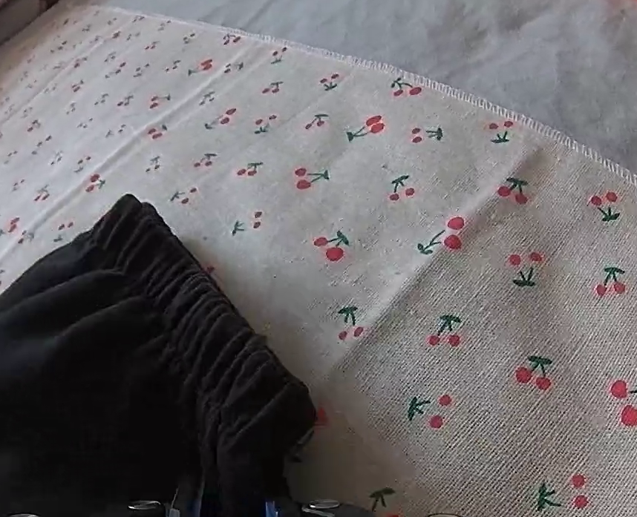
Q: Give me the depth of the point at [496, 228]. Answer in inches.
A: 7.0 inches
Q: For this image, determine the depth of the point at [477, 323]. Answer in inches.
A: 6.3 inches
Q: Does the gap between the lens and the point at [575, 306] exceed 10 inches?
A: No
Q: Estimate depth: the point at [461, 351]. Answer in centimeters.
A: 15.6 centimeters
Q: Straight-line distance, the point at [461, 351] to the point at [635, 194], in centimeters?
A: 8.6 centimeters
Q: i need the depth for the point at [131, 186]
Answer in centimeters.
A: 26.3 centimeters
